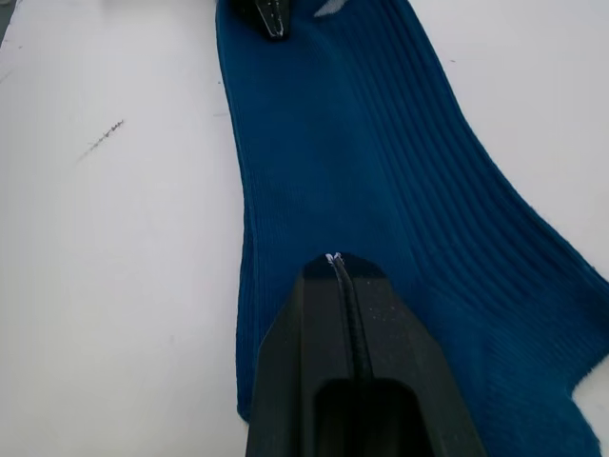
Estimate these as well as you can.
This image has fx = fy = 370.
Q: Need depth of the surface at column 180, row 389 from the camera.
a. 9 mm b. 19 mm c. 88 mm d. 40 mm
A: c
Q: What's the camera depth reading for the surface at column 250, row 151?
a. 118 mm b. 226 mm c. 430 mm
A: a
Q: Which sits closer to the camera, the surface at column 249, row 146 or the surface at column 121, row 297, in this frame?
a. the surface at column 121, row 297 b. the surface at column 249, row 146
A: a
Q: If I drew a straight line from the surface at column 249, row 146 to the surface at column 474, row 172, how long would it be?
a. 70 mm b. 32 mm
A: a
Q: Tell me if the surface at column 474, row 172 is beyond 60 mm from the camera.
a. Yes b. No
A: a
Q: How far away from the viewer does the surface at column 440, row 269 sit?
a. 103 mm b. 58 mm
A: a
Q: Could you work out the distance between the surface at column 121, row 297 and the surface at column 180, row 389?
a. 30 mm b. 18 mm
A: a
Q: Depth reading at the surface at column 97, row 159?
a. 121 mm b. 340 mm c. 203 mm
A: a
